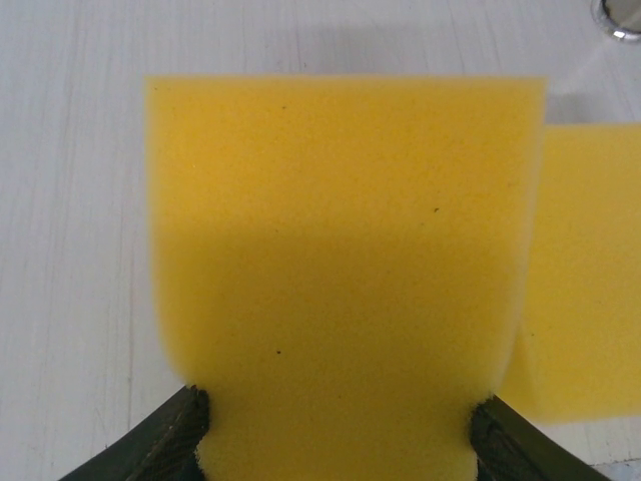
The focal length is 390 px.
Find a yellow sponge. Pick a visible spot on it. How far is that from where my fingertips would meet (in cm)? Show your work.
Where the fingertips would meet: at (332, 384), depth ≈ 9.5 cm
Yellow sponge: at (575, 368), depth ≈ 10.1 cm
Forward = object depth - fingertip depth = 10.1 - 9.5 = 0.6 cm
Right of the fingertips ≈ 6.4 cm
Down from the fingertips ≈ -0.2 cm
Straight-line distance = sqrt(forward^2 + right^2 + down^2) = sqrt(0.6^2 + 6.4^2 + (-0.2)^2) = 6.4 cm
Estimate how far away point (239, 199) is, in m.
0.068
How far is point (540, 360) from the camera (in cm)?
10.1
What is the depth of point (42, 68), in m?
0.141
